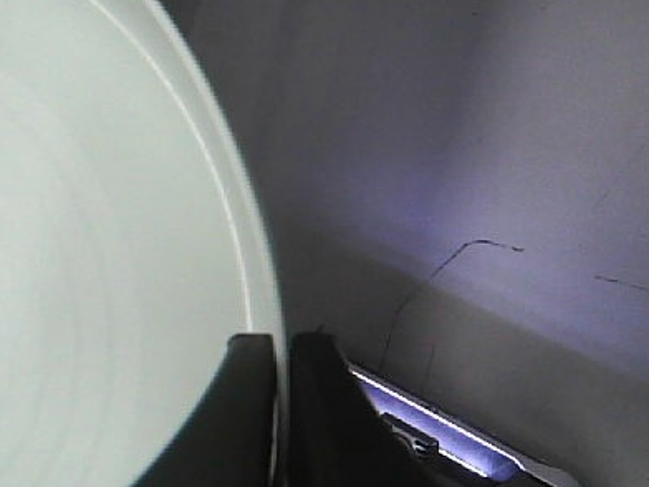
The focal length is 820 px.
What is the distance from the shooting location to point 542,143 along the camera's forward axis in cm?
109.6

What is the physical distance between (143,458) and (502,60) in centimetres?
105.7

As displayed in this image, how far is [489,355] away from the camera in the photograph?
1114mm

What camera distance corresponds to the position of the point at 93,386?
0.478ft

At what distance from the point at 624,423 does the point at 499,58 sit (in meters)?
0.493

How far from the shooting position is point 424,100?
1.169 meters

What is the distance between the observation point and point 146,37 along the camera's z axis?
141mm

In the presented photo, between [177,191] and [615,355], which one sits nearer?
[177,191]

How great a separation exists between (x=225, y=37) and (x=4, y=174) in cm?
128.1

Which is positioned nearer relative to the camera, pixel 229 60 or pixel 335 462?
pixel 335 462

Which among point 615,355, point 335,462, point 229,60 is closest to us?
point 335,462

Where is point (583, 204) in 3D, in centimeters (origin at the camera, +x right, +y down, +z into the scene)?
(33.9, -5.2, 109.2)

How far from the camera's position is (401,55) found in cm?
118.8

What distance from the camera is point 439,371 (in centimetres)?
114.2

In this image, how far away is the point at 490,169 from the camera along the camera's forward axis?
112.6cm

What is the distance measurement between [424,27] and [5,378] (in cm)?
109.9

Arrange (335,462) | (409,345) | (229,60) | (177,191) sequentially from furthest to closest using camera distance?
(229,60) → (409,345) → (177,191) → (335,462)

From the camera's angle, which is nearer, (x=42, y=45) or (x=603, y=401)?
(x=42, y=45)

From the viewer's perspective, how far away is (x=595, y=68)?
1079 millimetres

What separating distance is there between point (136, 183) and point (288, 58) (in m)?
1.172

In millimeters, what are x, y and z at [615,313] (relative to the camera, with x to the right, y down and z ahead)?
(353, 85, 1030)

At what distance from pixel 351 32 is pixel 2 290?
44.44 inches

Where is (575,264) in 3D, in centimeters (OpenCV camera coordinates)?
(32.1, 2.6, 107.5)
